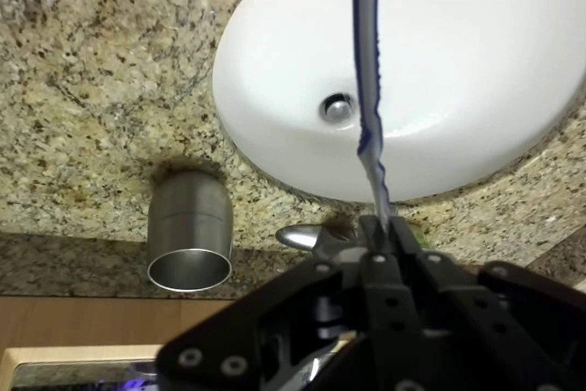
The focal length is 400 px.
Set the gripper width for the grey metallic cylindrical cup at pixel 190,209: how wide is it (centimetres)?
8.2 cm

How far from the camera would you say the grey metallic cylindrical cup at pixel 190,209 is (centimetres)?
39.2 cm

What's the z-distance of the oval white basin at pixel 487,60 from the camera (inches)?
16.0 in

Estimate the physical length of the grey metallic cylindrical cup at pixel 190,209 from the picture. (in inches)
5.0 in

